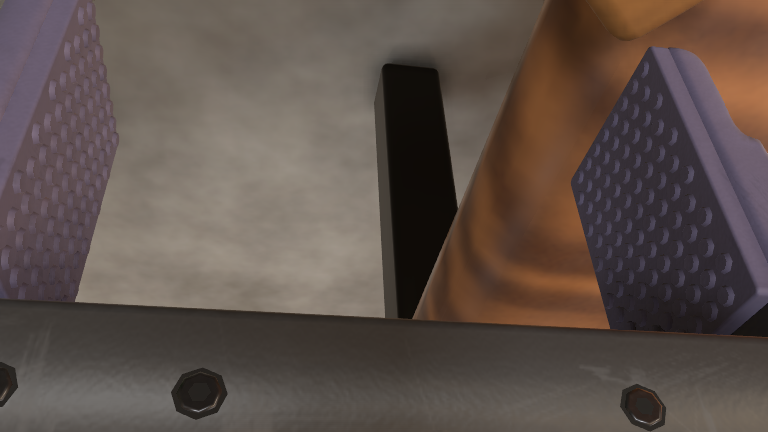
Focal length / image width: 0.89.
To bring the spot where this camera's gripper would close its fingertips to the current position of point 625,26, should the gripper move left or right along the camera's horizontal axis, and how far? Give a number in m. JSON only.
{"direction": "right", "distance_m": 0.050}

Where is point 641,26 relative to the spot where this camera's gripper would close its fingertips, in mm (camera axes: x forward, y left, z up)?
(4, -53, 14)

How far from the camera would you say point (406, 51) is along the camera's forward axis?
114.1cm

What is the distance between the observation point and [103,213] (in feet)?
4.733

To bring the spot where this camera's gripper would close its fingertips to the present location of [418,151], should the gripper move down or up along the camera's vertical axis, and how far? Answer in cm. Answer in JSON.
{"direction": "up", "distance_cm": 7.5}

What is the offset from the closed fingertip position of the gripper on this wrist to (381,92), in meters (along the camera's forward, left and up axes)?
(1.003, 0.001, 0.181)

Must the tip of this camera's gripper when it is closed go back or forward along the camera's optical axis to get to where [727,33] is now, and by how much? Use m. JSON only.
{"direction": "forward", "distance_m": 0.023}

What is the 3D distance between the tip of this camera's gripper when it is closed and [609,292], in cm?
5.9

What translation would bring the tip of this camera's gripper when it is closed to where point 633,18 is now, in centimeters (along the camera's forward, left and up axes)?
(0.2, -5.1, 1.5)

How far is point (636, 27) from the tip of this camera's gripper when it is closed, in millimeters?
54

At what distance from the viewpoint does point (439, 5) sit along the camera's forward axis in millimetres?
1072

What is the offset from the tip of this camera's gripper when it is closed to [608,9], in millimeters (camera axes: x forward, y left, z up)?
(1, -46, 17)

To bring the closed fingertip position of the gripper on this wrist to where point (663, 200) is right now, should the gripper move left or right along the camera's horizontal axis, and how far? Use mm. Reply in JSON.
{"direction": "right", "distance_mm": 49}

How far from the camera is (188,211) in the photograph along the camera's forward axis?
1450mm

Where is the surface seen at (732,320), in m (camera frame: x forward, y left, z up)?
(0.096, -0.049, -0.015)

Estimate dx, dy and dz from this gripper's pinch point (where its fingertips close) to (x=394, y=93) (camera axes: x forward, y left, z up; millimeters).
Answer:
(975, -20, 175)

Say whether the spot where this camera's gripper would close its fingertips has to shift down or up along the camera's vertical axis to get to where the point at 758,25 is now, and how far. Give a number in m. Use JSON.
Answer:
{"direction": "up", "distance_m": 0.019}
